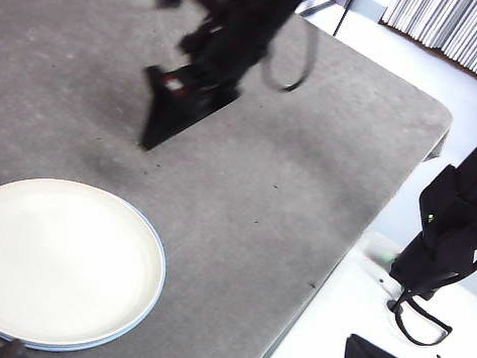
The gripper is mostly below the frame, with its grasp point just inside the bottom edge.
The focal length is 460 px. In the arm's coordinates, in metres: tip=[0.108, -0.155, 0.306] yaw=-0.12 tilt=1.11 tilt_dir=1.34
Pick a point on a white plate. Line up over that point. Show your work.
White plate: at (53, 261)
Where the gripper would land: below the image
Gap right in the image: about -0.084 m
Gap up in the image: about 0.240 m
Image right, in the arm's axes = (cos(yaw), sin(yaw)) = (cos(-0.12), sin(-0.12)) = (0.993, -0.120)
Image up, in the arm's axes = (-sin(yaw), cos(yaw)) = (0.120, 0.993)
Move = gap right * image right + gap up * image up = -0.084 * (0.993, -0.120) + 0.240 * (0.120, 0.993) = (-0.055, 0.248) m
Target = tip + move = (0.108, -0.155) + (-0.055, 0.248) = (0.053, 0.093) m
Length of the move = sqrt((-0.055)^2 + 0.248^2) = 0.254 m
Lined up before the move (within 0.02 m)? 0.254 >= 0.02, so no
